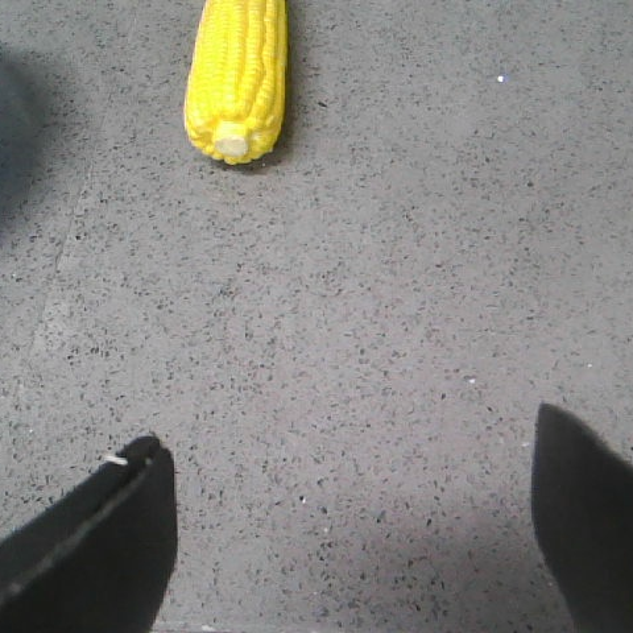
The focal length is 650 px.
the corn z distance from camera	32.1 cm.
lateral correction for the corn	Left by 5.8 cm.
Wrist camera up/down from the gripper axis toward the corn	Up.
